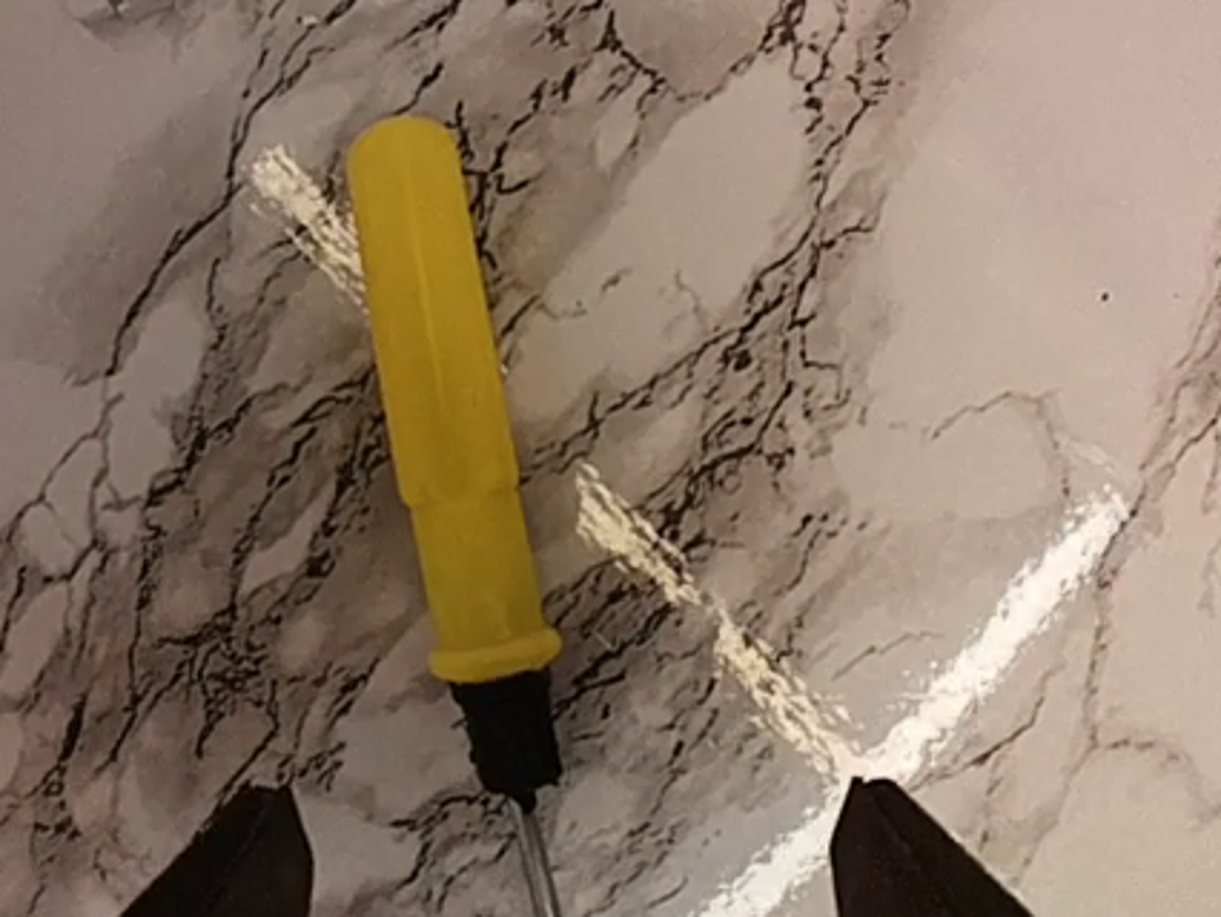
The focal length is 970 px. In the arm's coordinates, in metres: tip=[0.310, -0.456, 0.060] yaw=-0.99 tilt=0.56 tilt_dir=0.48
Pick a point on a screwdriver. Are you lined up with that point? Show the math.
Screwdriver: pixel (422, 285)
Where the gripper would land: (555, 744)
Offset right in the picture: about -0.017 m
Offset up in the picture: about 0.065 m
Picture right, in the arm's axes = (cos(yaw), sin(yaw)) = (cos(-0.99), sin(-0.99)) = (0.549, -0.836)
Picture up, in the arm's axes = (-sin(yaw), cos(yaw)) = (0.836, 0.549)
Move = offset right * picture right + offset up * picture up = -0.017 * (0.549, -0.836) + 0.065 * (0.836, 0.549) = (0.045, 0.050) m
Goal = tip + move = (0.310, -0.456) + (0.045, 0.050) = (0.355, -0.406) m
Length of the move = sqrt(0.045^2 + 0.050^2) = 0.067 m
Lined up (within 0.02 m)? 0.067 >= 0.02, so no
